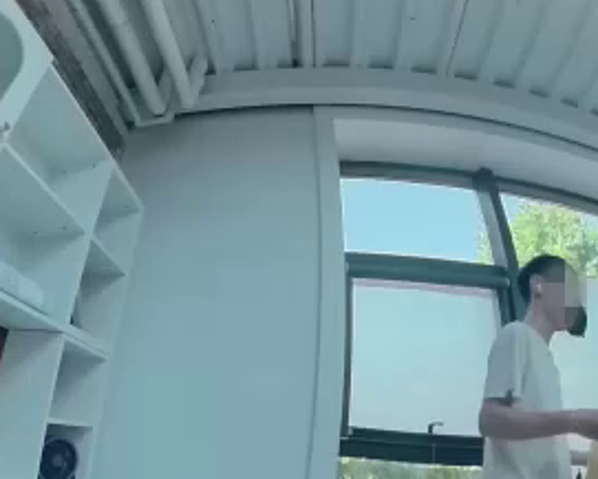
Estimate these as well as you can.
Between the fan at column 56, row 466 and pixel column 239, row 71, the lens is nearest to the fan at column 56, row 466.
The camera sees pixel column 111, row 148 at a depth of 1.69 meters.
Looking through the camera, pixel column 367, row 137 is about 1.97 meters away.
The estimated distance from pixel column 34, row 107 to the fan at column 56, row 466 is 1.11 meters.
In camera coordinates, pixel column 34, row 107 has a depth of 0.82 meters.
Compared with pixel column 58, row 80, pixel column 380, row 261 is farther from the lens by 0.95 meters.
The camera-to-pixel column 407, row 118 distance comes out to 1.90 meters.
